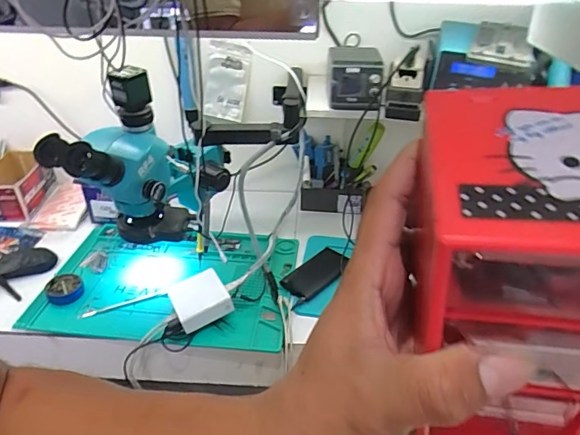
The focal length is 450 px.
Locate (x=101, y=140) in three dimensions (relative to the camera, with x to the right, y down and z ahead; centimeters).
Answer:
(-29.4, -12.0, 69.8)

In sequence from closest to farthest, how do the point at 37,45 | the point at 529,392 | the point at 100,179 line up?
the point at 529,392
the point at 100,179
the point at 37,45

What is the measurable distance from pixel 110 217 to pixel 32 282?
196 millimetres

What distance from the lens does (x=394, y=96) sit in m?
0.738

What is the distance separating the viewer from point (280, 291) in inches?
30.57

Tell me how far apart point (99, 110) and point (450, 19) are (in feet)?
2.294

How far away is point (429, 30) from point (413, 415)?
823 millimetres

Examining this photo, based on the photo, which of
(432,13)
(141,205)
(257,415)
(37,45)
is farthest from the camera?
(37,45)

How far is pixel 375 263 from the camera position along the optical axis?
0.199 m

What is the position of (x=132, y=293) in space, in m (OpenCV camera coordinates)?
(-0.280, 0.135, 0.796)

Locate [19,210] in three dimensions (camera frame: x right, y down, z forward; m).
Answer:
(-0.577, -0.015, 0.956)

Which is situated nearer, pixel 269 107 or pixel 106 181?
pixel 106 181

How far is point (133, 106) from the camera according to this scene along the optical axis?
0.640m

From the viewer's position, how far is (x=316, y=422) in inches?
7.27

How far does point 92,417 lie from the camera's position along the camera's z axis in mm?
257

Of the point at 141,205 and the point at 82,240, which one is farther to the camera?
the point at 82,240

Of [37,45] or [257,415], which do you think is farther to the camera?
[37,45]

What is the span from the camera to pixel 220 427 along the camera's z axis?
0.732ft

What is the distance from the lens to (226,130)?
780 mm

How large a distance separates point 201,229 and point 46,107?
46.2 cm

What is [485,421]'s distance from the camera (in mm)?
184

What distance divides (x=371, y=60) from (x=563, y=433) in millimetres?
657

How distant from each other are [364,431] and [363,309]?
48 millimetres
